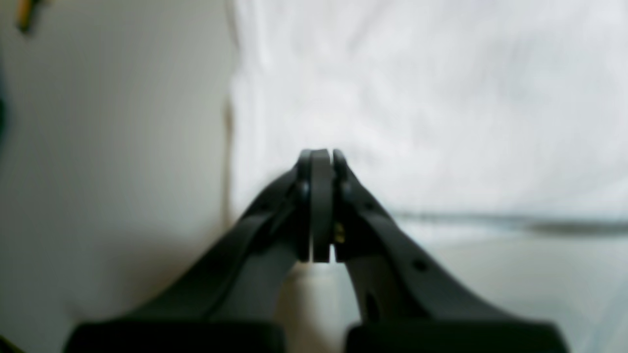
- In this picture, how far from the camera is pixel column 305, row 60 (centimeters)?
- around 15.7 centimeters
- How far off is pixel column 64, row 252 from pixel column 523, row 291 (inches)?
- around 12.8 inches
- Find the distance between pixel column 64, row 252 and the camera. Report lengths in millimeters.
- around 224 millimeters
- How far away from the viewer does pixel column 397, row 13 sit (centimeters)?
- around 14.2 centimeters
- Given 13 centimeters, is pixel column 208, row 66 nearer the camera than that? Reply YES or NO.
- NO
